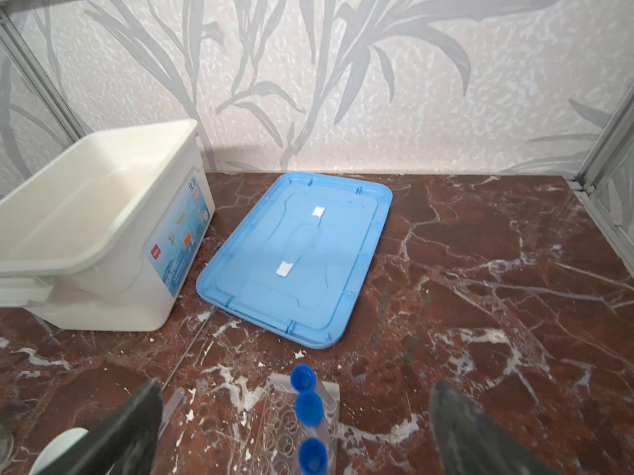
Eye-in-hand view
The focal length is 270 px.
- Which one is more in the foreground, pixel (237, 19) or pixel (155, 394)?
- Pixel (155, 394)
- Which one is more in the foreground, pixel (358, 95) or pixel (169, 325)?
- Pixel (169, 325)
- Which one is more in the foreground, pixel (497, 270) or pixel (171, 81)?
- Pixel (497, 270)
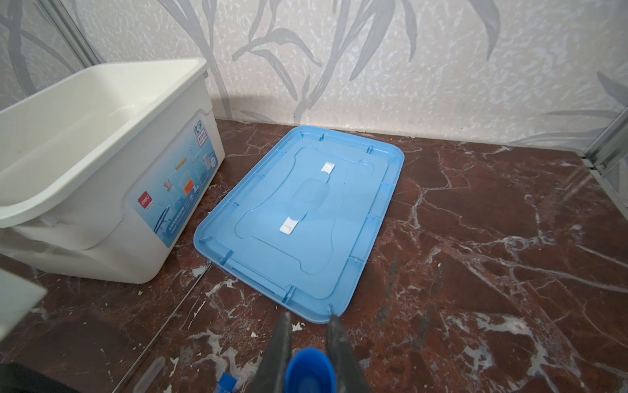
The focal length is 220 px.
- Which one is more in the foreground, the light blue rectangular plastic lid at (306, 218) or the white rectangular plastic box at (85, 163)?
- The white rectangular plastic box
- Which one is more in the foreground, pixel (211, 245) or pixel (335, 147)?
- Pixel (211, 245)
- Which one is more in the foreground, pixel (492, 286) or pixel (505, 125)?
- Pixel (492, 286)
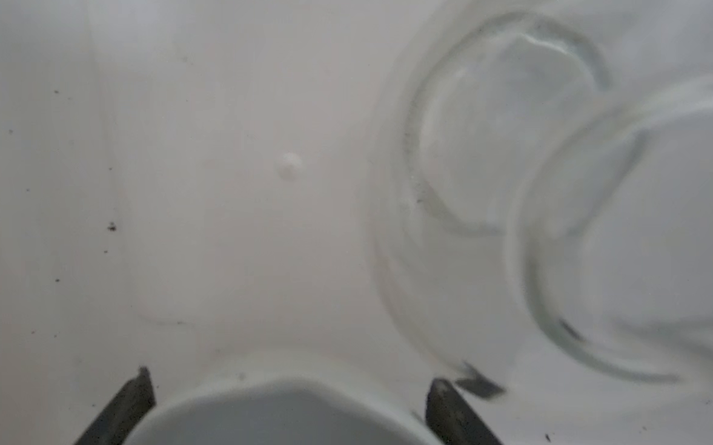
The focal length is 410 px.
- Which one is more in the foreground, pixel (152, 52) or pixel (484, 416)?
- Pixel (152, 52)
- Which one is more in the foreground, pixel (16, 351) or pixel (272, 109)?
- Pixel (272, 109)
